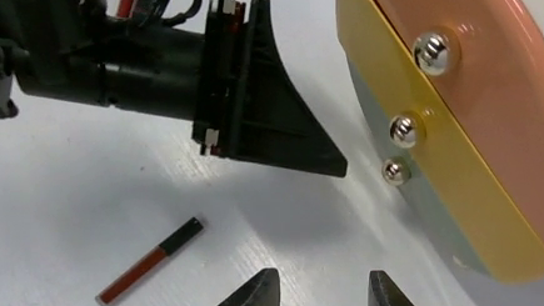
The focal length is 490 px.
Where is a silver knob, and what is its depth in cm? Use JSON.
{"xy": [434, 48], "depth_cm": 22.7}
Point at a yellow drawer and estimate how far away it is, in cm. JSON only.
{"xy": [509, 247], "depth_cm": 26.8}
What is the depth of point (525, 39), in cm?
18.8
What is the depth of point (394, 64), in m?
0.294
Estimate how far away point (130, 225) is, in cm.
42.5
